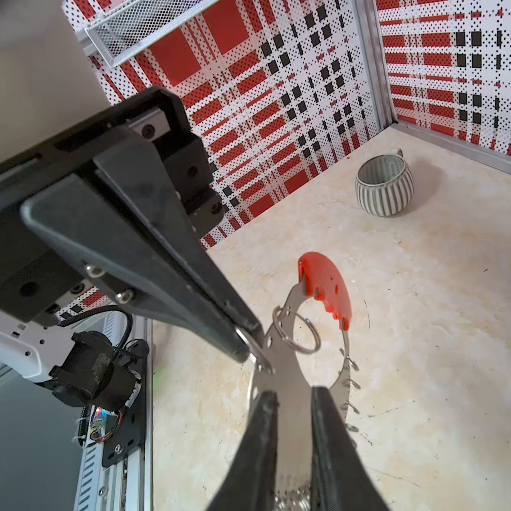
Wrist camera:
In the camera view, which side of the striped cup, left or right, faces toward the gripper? left
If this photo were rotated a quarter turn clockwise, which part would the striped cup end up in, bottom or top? bottom
